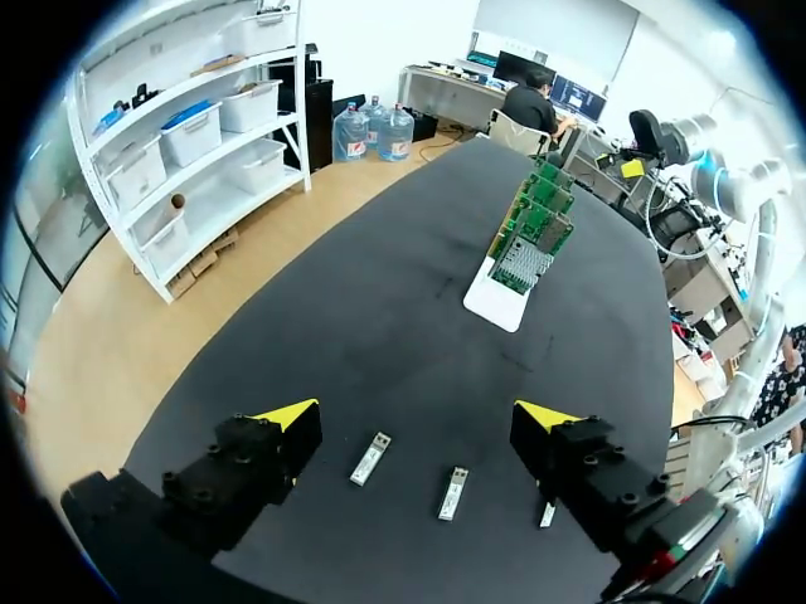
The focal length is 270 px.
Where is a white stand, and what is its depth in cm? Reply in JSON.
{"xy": [499, 305], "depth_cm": 33.9}
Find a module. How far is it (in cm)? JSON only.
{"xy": [535, 227], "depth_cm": 24.6}
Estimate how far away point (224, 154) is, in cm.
84.7
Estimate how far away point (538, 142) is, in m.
1.409
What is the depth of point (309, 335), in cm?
28.1
